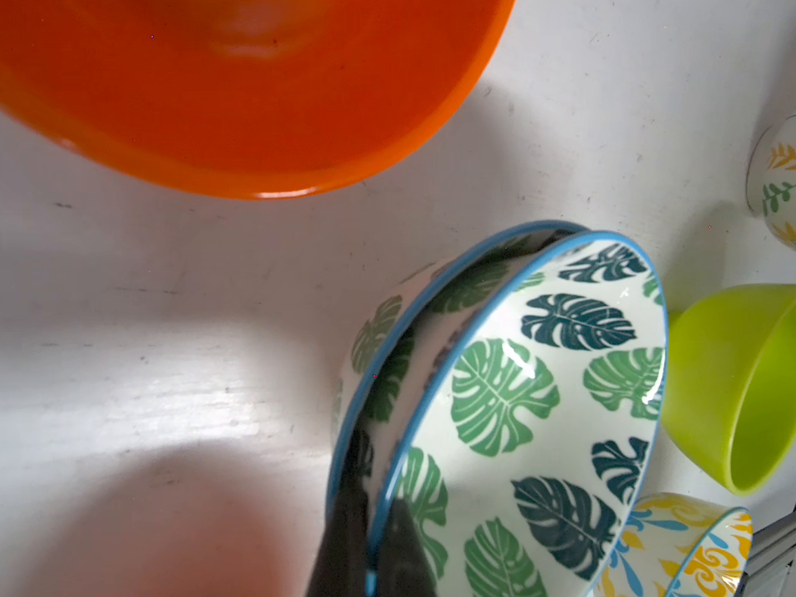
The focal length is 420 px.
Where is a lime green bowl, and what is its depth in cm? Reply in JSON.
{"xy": [750, 339], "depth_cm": 20.1}
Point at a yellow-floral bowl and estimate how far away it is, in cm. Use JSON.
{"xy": [675, 568], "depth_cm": 22.2}
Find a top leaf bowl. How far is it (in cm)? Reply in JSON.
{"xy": [525, 443], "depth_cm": 16.1}
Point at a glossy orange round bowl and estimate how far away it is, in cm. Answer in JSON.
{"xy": [238, 53], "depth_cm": 10.1}
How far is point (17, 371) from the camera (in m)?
0.106
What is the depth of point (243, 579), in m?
0.153
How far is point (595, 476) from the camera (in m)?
0.150
